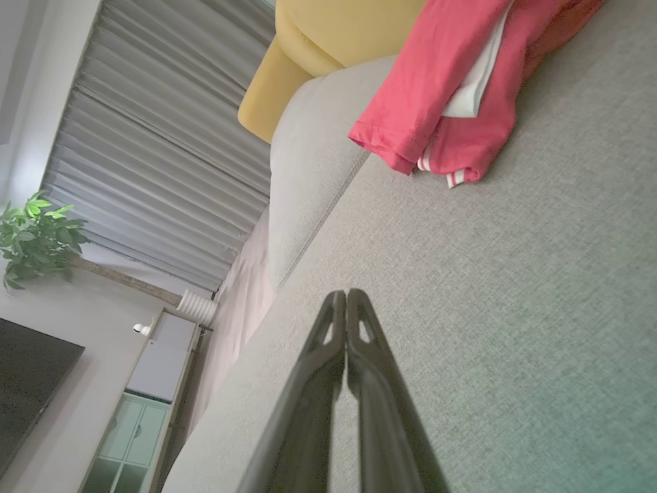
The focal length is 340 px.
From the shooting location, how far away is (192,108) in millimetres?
3484

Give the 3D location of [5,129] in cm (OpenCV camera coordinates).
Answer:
(-299.3, -108.8, 319.7)

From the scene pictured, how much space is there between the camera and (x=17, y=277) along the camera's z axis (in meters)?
2.89

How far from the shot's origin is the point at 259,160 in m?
3.77

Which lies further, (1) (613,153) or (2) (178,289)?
(2) (178,289)

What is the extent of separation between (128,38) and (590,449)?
411.8 cm

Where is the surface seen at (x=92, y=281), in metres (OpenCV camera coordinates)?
(-2.314, 0.341, 3.348)

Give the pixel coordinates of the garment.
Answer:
(446,88)

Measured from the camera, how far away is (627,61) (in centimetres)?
15.9

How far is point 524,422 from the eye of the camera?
0.12 metres

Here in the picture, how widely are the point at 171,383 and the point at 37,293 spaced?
4.935 ft

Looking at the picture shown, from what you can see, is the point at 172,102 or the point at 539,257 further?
the point at 172,102

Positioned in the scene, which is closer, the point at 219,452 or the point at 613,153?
the point at 613,153

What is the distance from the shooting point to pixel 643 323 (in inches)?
4.25

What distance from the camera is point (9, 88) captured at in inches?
118.54

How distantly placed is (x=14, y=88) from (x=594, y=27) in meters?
4.31

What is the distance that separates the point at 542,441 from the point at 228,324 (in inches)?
111.69

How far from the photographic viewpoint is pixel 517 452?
0.401ft
